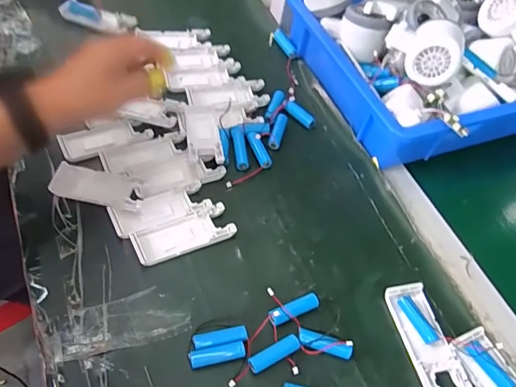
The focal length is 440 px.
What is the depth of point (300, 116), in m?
0.54
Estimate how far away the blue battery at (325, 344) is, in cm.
40.4
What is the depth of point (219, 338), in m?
0.40
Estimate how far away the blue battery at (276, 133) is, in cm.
54.3
